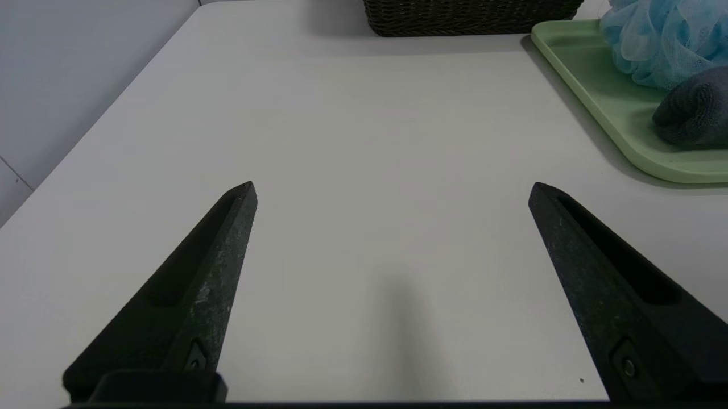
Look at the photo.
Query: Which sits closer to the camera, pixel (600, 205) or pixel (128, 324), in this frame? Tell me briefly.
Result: Pixel (128, 324), it seems.
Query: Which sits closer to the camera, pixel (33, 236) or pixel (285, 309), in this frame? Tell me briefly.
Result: Pixel (285, 309), it seems.
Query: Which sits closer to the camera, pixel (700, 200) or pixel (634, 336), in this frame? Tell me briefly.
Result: Pixel (634, 336), it seems.
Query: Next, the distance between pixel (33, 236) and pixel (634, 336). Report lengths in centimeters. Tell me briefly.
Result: Close to 31.7 centimetres.
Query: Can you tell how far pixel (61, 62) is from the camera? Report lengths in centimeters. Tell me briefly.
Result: Estimated at 31.2 centimetres.
